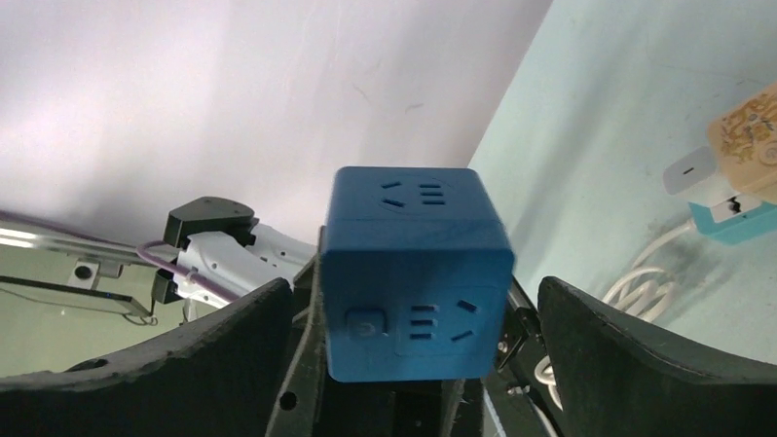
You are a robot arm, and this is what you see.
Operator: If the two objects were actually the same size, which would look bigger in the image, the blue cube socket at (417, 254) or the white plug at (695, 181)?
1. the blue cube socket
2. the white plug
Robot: 1
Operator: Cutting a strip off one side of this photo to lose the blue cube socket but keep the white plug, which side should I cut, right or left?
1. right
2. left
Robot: 2
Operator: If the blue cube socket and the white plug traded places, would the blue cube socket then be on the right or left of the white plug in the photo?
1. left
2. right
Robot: 2
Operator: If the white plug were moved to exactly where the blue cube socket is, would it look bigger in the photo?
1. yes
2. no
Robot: 1
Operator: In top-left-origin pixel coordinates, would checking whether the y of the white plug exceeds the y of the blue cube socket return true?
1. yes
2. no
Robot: 2
